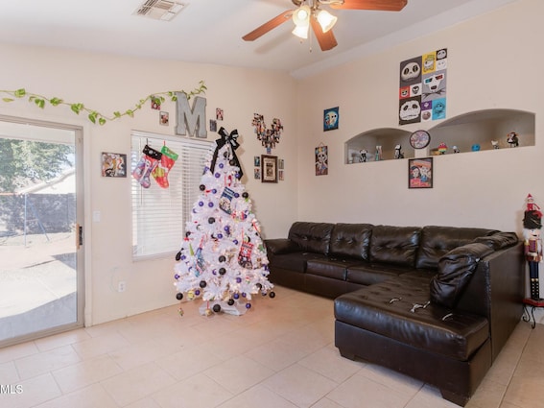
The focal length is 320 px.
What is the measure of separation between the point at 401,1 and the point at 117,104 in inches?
115

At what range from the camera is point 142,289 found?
3691 millimetres

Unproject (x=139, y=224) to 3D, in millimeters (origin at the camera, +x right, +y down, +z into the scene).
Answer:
(-1574, 239, 3692)

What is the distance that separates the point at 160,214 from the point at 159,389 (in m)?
2.13

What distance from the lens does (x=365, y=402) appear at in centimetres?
208

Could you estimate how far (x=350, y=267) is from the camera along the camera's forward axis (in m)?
3.95

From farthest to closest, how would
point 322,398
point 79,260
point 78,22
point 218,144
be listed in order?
point 218,144 > point 79,260 > point 78,22 > point 322,398

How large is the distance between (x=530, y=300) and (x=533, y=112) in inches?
77.3

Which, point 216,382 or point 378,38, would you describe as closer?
point 216,382

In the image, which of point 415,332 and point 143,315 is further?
point 143,315

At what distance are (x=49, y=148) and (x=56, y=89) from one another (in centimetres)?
58

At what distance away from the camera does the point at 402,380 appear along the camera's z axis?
2.33m

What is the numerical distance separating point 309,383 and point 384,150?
428cm

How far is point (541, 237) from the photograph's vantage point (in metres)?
3.41

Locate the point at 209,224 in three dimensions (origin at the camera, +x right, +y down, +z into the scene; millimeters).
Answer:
(-719, 232, 3599)

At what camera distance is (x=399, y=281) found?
3.16 meters

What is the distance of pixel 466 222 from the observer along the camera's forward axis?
3.92 metres

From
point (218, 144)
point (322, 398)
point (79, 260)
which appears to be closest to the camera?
point (322, 398)

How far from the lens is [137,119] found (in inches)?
143

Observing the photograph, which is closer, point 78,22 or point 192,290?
point 78,22

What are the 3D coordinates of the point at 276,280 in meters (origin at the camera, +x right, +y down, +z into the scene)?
(0.07, 1.16, 4.78)

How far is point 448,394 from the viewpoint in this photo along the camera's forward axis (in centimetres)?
210

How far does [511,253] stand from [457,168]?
1.42 metres
